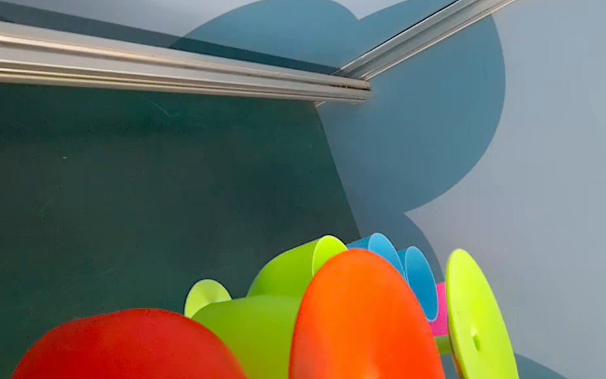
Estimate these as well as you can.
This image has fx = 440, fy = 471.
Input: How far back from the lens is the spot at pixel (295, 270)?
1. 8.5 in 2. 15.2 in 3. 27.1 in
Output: 2.
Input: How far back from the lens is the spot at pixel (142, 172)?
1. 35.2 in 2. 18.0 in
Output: 2.
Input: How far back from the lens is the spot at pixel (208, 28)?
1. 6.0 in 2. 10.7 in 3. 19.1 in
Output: 3.
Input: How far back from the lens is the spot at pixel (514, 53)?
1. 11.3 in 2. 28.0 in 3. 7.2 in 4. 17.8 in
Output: 2.
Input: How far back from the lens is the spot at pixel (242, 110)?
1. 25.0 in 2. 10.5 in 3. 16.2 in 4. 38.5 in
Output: 1.
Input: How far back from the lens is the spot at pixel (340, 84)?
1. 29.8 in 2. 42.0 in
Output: 1.
